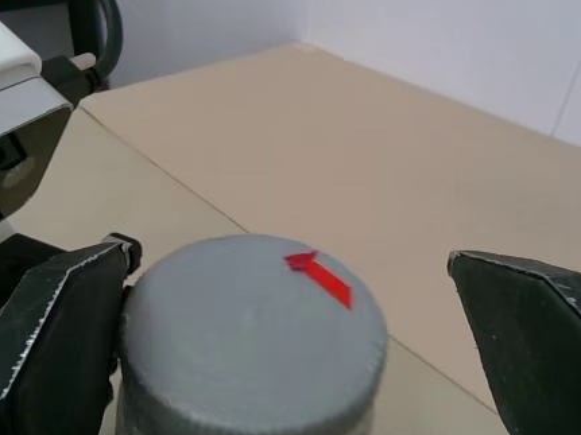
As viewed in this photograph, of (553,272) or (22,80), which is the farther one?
(22,80)

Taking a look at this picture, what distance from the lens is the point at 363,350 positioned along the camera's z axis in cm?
9.5

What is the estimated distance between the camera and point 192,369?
87mm

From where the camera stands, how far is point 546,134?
67.9 centimetres

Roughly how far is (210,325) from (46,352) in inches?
1.38

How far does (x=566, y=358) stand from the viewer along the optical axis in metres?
0.073

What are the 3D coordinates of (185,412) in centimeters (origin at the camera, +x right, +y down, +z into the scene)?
(-1.6, 3.0, 8.1)

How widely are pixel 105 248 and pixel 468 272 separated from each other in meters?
0.063

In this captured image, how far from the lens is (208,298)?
0.098 meters

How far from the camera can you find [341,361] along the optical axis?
0.092m

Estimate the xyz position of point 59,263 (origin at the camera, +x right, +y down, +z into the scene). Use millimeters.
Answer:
(-34, 7, 75)

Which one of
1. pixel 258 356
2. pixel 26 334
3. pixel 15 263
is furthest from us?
pixel 15 263

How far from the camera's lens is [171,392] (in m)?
0.083

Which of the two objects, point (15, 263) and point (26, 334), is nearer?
point (26, 334)

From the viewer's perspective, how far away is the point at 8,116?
0.109 meters

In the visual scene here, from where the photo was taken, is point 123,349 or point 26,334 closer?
point 26,334

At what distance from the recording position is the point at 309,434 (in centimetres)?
8.3

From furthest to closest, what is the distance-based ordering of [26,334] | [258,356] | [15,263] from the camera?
[15,263]
[258,356]
[26,334]

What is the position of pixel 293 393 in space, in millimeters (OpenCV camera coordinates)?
(0, 28, 86)

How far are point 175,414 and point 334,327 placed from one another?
32 mm

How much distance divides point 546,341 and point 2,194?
4.67 inches

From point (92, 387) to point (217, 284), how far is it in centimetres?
3.3
